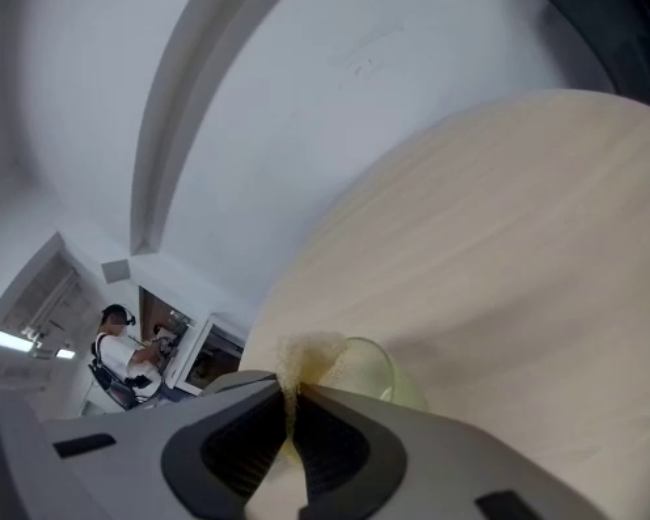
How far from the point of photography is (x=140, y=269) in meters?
0.974

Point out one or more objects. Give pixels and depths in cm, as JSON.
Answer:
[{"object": "sponge", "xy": [299, 358], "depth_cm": 10.2}]

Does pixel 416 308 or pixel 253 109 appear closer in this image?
pixel 416 308

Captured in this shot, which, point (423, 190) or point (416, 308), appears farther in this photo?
point (423, 190)

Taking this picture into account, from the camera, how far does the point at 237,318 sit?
4.256ft

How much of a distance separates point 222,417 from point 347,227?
0.489 metres

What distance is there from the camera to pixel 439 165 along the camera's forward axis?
373 millimetres

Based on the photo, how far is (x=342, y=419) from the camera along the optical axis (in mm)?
63

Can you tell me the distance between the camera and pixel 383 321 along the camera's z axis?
0.244m

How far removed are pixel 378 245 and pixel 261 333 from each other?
0.350 metres

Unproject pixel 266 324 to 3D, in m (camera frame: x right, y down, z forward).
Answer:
(-0.148, 0.166, 0.478)

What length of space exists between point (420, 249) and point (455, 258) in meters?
0.060

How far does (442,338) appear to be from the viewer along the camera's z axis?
0.587 ft

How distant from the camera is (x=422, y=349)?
18.5 centimetres

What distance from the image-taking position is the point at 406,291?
25.1 centimetres

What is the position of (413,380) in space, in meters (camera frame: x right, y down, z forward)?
(0.089, 0.113, 0.167)

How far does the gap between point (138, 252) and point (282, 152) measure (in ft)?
3.846
